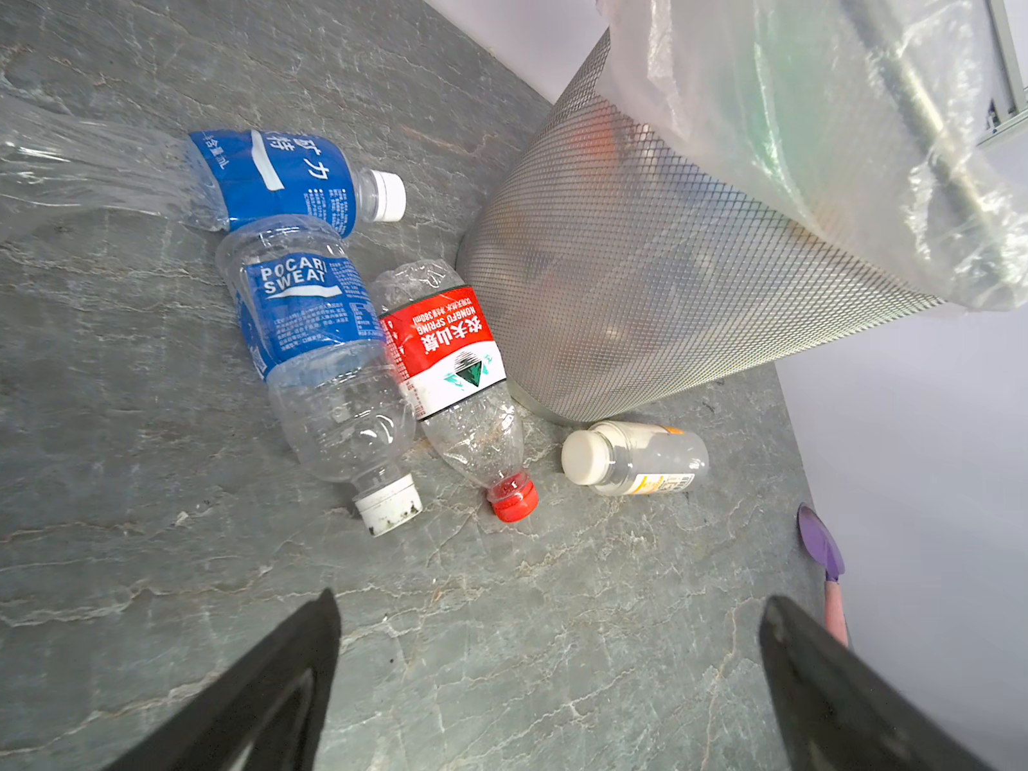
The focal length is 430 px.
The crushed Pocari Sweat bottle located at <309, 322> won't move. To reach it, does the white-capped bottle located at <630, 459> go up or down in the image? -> up
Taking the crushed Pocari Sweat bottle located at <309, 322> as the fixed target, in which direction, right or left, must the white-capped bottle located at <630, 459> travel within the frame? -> left
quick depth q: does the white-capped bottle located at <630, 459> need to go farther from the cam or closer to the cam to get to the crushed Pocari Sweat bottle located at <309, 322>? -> closer
